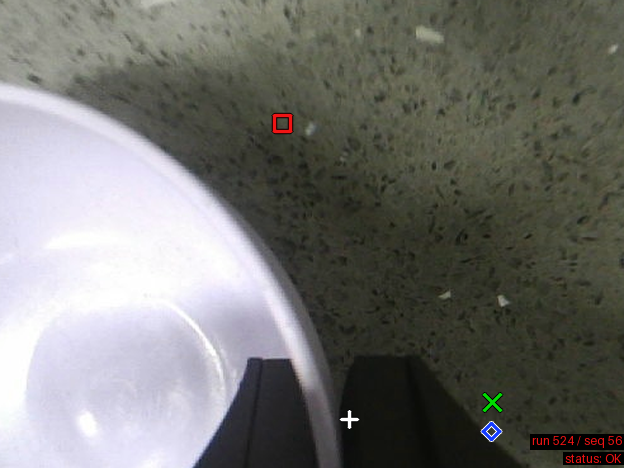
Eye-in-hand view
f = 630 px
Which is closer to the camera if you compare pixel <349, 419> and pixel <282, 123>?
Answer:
pixel <349, 419>
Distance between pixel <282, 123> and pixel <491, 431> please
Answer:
About 94 mm, straight-line.
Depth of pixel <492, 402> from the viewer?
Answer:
I'd estimate 155 mm.
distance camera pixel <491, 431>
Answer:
Around 154 mm.
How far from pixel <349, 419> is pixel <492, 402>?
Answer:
Roughly 74 mm.
